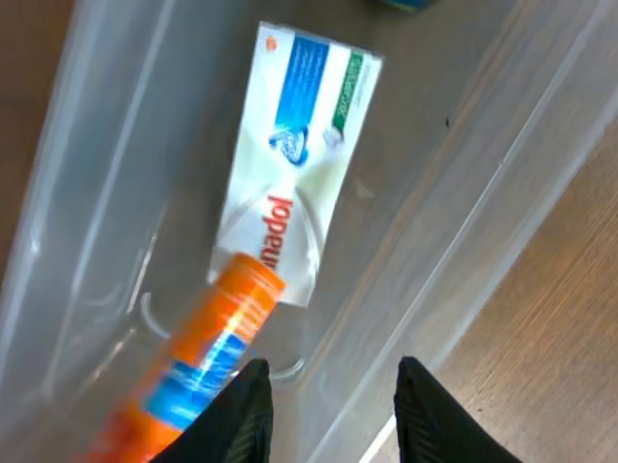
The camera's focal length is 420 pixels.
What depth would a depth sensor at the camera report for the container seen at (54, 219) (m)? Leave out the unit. 0.243
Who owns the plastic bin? Can't tell from the photo.
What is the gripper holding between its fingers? Nothing, the gripper is empty.
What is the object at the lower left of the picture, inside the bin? It is an orange cylinder-shaped item with a blue band.
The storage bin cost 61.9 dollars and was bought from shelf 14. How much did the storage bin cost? The storage bin cost 61.9 dollars.
